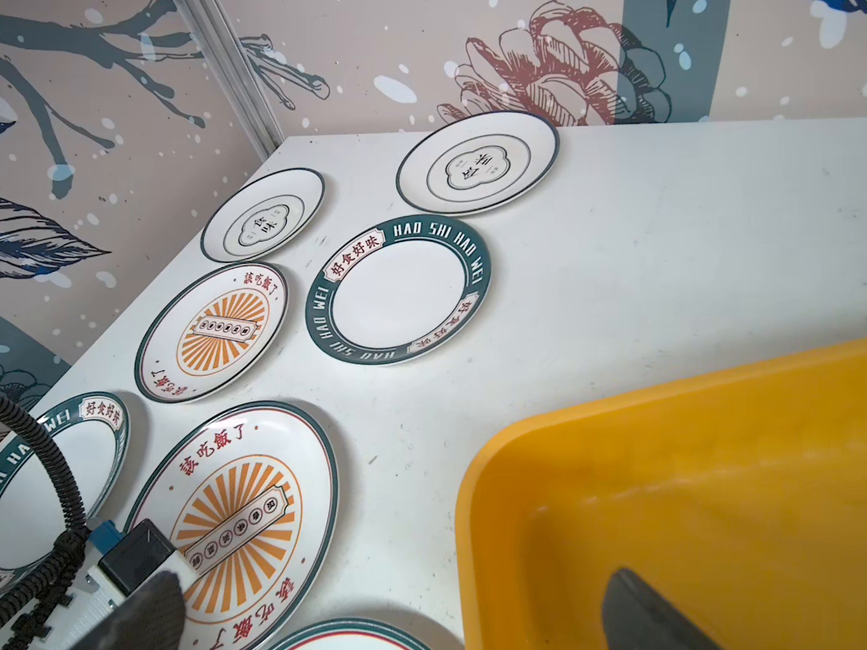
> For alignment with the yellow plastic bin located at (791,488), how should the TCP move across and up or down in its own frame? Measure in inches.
8.3 inches to the right, 3.0 inches down
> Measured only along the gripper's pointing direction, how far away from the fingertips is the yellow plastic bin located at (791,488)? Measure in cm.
11.1 centimeters
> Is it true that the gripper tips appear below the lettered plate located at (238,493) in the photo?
yes
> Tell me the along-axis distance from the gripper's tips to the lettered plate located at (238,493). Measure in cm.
19.1 centimeters
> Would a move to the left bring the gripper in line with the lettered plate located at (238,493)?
yes
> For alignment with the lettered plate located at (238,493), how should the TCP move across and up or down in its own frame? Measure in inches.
4.9 inches to the left, 6.3 inches down
